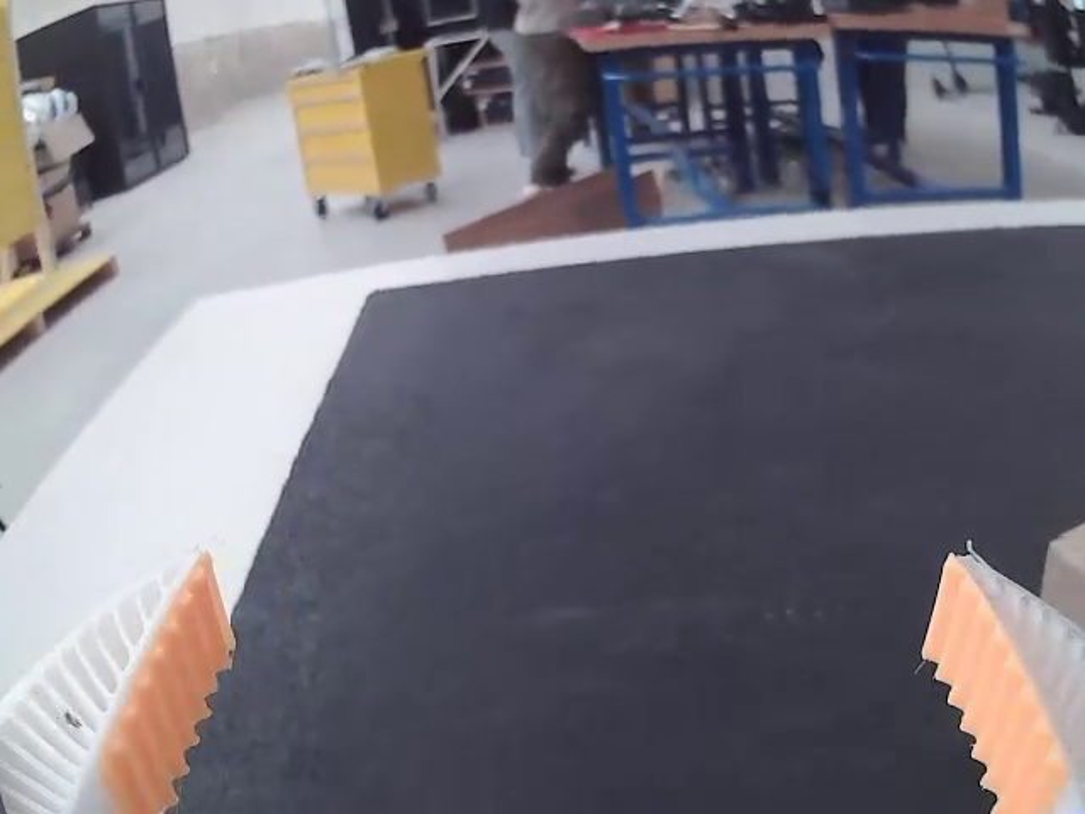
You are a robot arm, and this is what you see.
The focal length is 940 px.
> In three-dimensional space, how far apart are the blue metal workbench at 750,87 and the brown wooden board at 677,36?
approximately 1.626 meters
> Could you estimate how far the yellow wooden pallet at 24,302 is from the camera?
approximately 4.193 meters
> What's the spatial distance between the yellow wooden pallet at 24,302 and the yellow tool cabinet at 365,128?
approximately 2.145 meters
